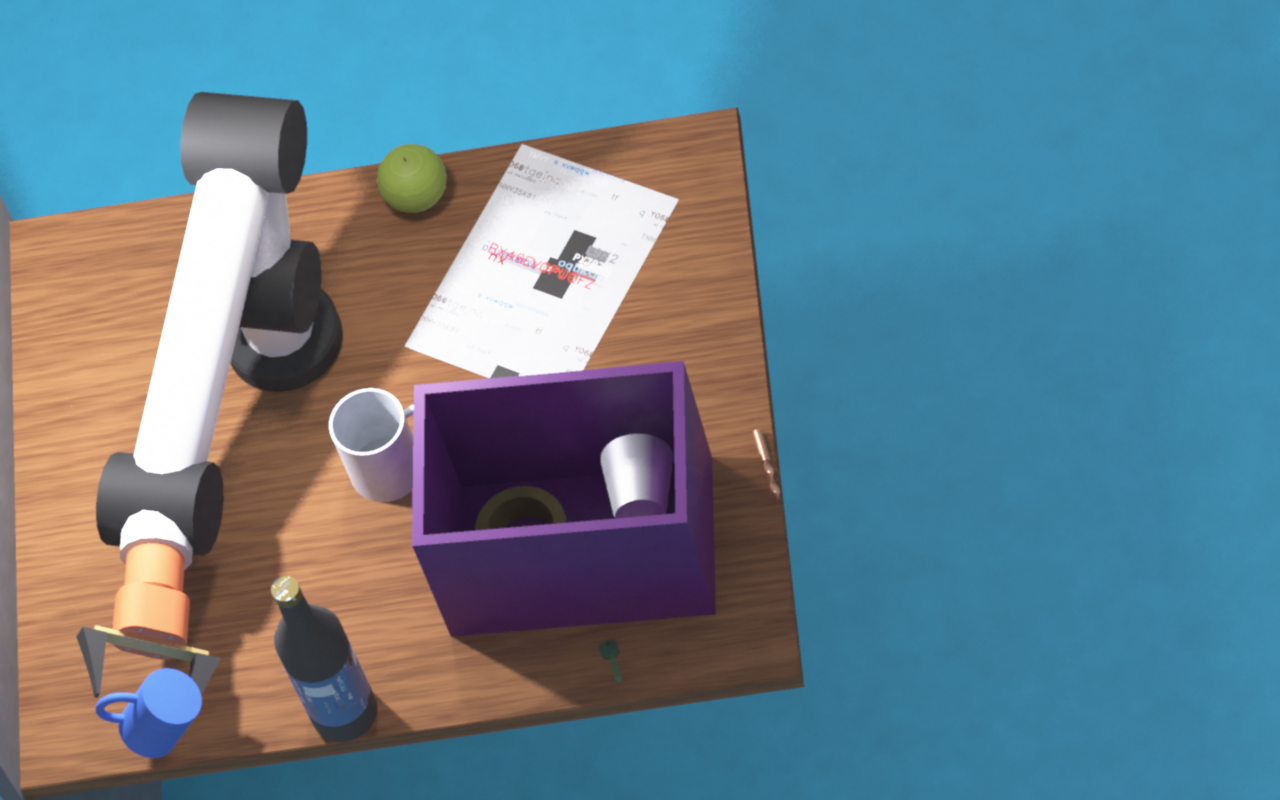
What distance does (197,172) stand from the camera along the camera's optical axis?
534.1 cm

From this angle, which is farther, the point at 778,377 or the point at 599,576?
the point at 778,377

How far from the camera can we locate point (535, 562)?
520.7cm

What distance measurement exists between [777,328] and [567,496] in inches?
37.09

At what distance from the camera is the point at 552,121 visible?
256.59 inches

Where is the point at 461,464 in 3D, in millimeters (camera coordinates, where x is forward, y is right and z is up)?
(5402, -201, -73)

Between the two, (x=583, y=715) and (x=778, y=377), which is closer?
(x=583, y=715)

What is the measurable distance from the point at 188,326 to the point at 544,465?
431mm

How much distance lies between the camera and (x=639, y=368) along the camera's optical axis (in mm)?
5234

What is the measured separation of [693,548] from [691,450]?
11.5cm

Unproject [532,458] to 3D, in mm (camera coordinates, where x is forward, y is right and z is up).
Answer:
(5392, -121, -66)

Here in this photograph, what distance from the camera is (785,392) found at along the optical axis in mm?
6252

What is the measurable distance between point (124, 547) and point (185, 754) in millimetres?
241

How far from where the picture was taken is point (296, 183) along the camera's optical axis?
5.38 metres

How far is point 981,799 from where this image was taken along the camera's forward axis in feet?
19.43

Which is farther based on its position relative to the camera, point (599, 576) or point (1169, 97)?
point (1169, 97)

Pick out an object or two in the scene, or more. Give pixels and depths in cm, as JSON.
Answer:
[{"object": "key", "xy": [611, 655], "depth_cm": 531.2}]

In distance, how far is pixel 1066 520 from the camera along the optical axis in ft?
20.00
